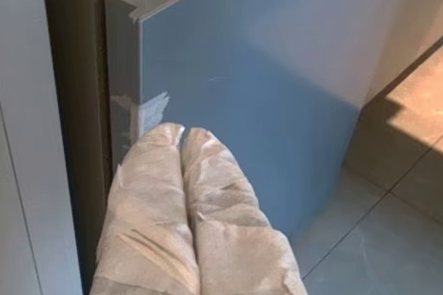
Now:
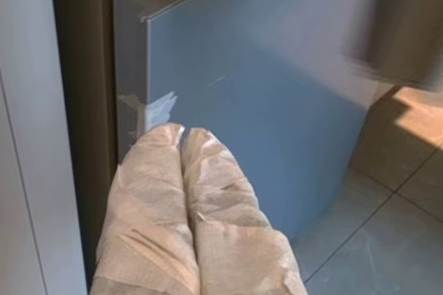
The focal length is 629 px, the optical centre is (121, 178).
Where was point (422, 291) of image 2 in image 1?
[416, 290]
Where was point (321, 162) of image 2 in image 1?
[315, 162]
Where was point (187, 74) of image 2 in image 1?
[180, 74]
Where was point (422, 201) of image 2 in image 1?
[416, 200]
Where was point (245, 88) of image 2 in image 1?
[237, 88]
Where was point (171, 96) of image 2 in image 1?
[164, 96]
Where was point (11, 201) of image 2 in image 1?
[6, 202]
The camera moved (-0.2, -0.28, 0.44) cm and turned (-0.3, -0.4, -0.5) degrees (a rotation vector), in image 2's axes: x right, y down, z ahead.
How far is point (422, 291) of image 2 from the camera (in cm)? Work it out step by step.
Same point in image 1: (416, 290)
Lens distortion: small
With the camera's turn undone = (416, 290) rotated by (0.3, 0.4, 0.5) degrees = (420, 290)
Shift in x = 420 - 422 = -2 px, too small to triangulate
Depth by eye ≈ 127.0 cm
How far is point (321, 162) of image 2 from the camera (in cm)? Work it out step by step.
Same point in image 1: (315, 162)
Lens distortion: small
With the camera's turn undone = (315, 162) rotated by (0.3, 0.4, 0.5) degrees = (320, 160)
Shift in y = 160 - 162 = -2 px, too small to triangulate
Depth by eye ≈ 113.4 cm
